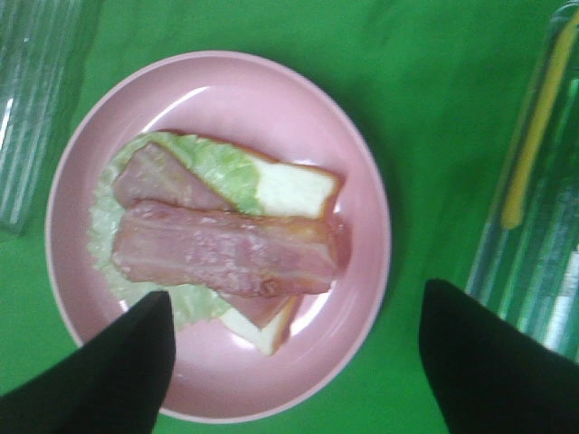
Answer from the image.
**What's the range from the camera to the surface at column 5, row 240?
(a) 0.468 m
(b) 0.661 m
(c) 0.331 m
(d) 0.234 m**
c

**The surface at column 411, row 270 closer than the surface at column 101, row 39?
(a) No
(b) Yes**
b

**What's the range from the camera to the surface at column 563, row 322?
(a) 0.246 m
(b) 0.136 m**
a

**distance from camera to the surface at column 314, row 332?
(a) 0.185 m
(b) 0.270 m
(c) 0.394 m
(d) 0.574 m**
b

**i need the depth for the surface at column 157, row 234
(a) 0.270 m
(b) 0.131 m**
a

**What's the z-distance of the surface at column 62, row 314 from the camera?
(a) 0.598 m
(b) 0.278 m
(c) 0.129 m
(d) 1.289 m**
b

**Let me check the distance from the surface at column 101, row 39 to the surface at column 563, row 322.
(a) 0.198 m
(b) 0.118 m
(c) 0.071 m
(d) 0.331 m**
d

